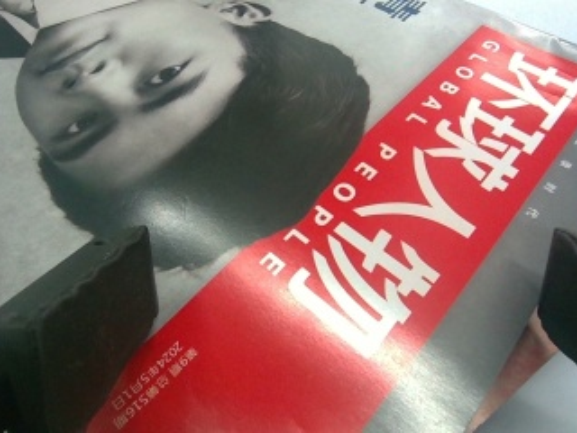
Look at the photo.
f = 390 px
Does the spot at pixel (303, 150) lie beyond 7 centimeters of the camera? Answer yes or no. yes
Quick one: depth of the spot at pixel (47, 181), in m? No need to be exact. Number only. 0.11
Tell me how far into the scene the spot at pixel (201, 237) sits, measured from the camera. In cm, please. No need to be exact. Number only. 9
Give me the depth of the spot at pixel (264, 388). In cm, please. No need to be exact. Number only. 8
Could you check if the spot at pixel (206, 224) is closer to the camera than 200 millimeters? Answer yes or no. yes
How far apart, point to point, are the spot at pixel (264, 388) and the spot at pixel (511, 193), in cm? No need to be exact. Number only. 7
